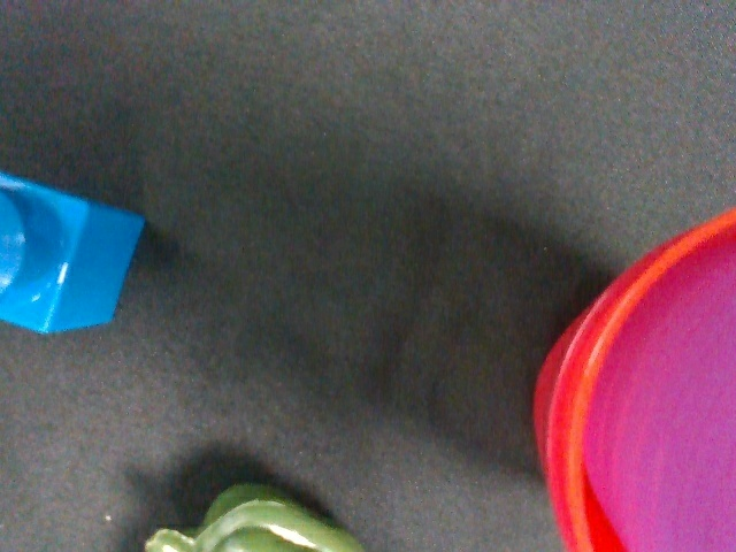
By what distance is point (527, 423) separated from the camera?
7.52 inches

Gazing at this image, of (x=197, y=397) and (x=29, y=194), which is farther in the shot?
(x=197, y=397)

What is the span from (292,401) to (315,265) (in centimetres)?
3.8

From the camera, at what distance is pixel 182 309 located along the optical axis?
0.194m

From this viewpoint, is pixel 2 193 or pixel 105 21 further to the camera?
pixel 105 21

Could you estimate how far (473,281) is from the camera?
19.2cm

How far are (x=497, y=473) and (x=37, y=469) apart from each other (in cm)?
12.7

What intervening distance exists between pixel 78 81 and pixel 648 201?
0.159m

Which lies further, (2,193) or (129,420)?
(129,420)

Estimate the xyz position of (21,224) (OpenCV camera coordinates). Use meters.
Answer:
(-0.071, -0.011, 0.145)

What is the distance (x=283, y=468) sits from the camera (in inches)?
7.59

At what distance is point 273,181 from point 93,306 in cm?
5.7

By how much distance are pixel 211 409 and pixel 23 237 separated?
7.2 centimetres

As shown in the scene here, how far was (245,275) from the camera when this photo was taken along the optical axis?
19.3 cm

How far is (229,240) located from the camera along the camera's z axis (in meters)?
0.193

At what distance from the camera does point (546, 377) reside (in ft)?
0.608

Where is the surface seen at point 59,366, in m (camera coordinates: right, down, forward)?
(-0.086, 0.025, 0.195)

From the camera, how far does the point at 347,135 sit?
0.633 feet

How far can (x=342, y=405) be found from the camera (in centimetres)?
19.2

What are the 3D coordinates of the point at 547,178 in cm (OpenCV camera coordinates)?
(4.9, -2.7, 19.1)

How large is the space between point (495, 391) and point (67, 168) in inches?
5.23
